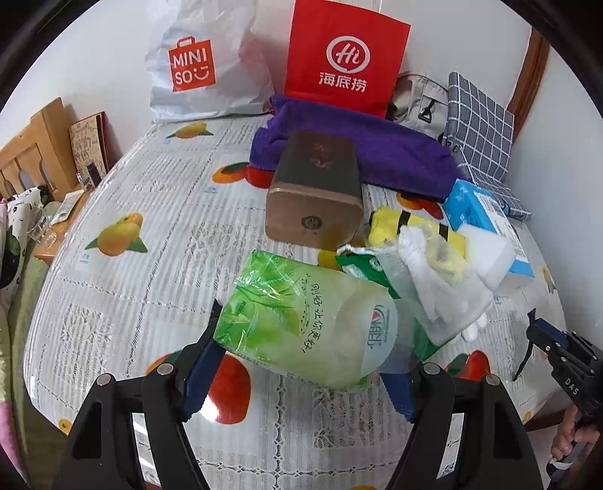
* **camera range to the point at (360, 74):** 33.6 centimeters.
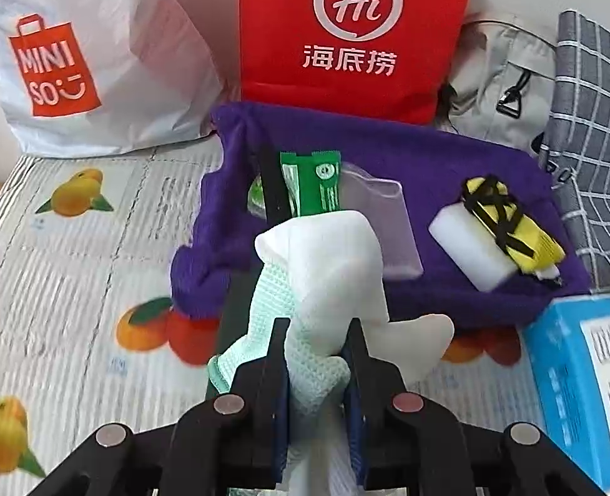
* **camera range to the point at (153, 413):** 23.2 centimeters.
